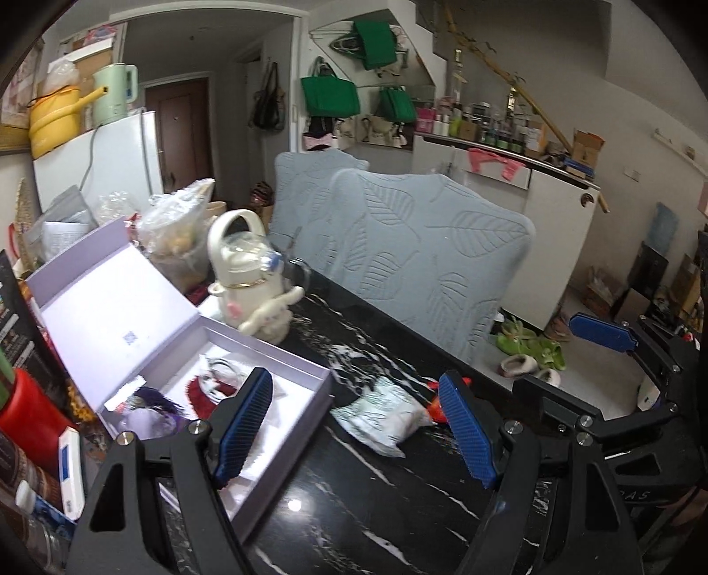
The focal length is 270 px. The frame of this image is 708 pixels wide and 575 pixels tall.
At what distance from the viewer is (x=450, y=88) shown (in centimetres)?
143.8

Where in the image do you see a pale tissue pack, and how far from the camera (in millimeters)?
(380,413), 262 millimeters

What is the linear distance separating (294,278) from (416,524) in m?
0.401

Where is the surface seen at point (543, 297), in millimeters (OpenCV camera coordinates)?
(1138, -15, 1333)

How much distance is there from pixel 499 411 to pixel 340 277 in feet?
1.449

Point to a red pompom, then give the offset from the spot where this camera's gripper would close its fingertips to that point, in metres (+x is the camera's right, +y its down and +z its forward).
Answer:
(205, 389), offset (-0.161, 0.064, 0.127)

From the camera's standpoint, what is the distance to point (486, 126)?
1239 mm

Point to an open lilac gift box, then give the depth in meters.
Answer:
(297, 394), 0.325 meters

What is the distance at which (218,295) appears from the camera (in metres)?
0.315

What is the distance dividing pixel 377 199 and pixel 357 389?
15.70 inches

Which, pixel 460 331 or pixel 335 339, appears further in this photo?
pixel 460 331

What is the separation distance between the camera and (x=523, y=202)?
119.0cm

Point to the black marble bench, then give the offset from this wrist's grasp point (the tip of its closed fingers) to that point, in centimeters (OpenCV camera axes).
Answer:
[354, 508], offset (0.2, 17.7, 8.5)

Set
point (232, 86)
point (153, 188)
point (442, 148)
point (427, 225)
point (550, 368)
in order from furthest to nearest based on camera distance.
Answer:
1. point (232, 86)
2. point (442, 148)
3. point (550, 368)
4. point (153, 188)
5. point (427, 225)

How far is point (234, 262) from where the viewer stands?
300mm

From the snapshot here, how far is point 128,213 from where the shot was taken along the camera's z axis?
53.3 centimetres

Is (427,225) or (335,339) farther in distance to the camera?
(427,225)

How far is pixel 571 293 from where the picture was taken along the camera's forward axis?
1814 mm

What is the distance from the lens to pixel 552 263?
121.4 cm

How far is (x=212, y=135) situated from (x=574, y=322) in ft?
13.130

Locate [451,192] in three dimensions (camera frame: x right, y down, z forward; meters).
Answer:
(0.202, -0.220, 0.500)
